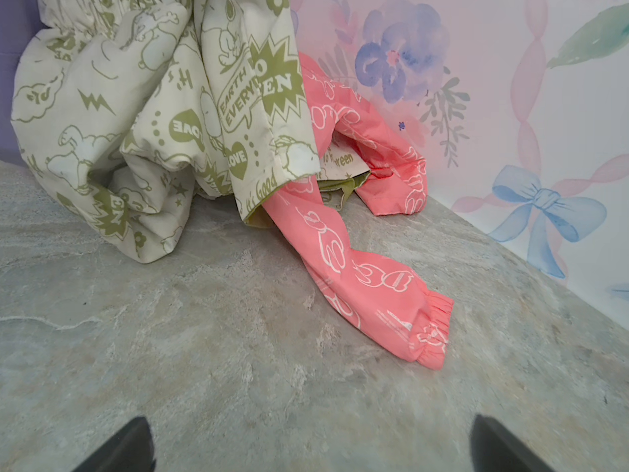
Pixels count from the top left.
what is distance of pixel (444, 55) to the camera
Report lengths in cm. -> Estimated at 50.4 centimetres.
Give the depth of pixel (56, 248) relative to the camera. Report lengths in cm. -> 28.4 centimetres or so.
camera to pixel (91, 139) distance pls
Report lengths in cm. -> It's about 22.3 centimetres away.
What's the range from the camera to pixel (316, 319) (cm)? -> It's about 31.0 centimetres away.
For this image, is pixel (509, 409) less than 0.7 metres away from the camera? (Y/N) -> Y
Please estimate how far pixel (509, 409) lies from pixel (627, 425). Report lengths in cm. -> 14.1 centimetres or so.
